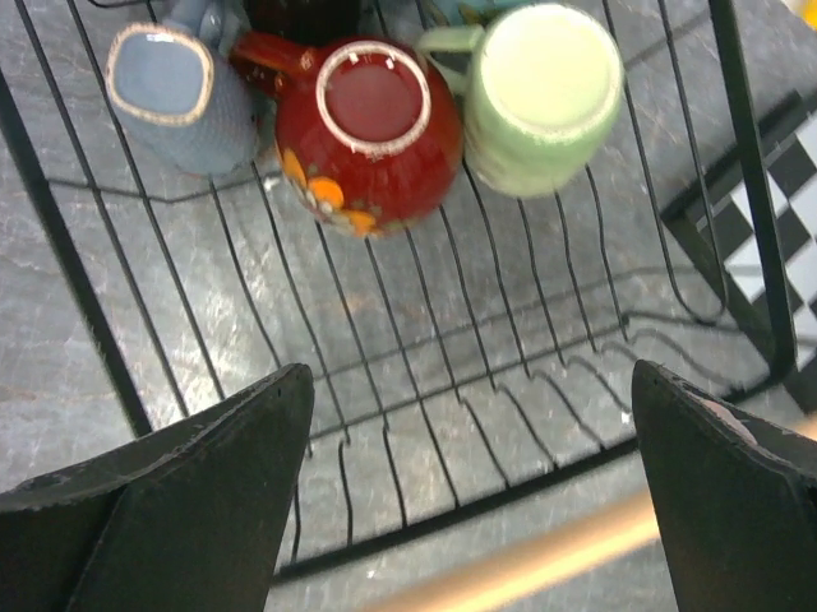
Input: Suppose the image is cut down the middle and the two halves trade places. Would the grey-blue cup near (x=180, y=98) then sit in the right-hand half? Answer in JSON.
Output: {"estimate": "yes"}
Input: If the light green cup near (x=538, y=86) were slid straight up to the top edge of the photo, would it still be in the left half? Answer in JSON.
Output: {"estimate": "no"}
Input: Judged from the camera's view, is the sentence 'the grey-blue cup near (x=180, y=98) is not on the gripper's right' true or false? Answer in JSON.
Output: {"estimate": "true"}
